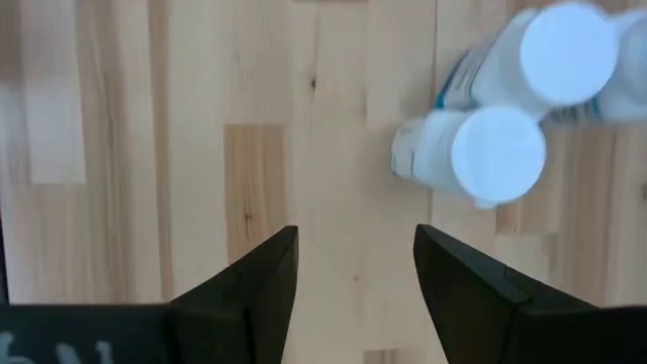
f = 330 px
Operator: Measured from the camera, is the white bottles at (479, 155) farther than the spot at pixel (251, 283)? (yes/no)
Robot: yes
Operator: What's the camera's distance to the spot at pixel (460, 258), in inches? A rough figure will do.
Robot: The depth is 3 inches.
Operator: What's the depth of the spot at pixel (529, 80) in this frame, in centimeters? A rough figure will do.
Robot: About 13 centimeters from the camera.
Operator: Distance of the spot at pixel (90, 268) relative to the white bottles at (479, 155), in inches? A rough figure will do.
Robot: Approximately 9 inches.
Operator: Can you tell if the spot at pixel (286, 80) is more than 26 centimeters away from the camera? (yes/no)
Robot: no
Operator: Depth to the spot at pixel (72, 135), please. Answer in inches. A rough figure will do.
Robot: Maybe 8 inches.
